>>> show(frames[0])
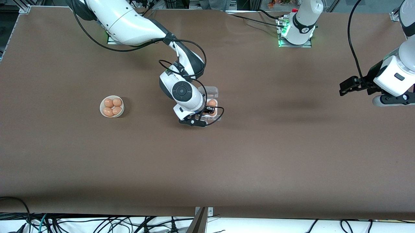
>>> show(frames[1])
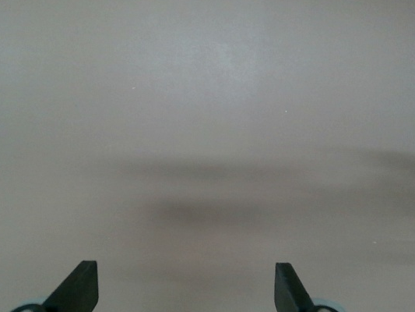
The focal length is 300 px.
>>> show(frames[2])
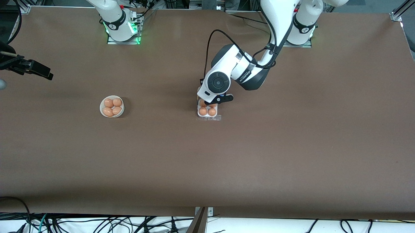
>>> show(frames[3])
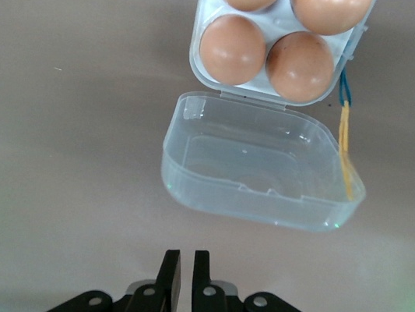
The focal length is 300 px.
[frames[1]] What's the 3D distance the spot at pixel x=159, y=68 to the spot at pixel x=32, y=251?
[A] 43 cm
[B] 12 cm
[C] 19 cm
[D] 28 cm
[A]

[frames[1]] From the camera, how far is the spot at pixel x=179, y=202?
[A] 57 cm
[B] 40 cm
[A]

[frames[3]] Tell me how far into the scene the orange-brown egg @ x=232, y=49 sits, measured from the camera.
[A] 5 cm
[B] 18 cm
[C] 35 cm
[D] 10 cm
[B]

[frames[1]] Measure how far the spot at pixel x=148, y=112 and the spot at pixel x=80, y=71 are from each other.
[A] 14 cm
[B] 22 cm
[A]

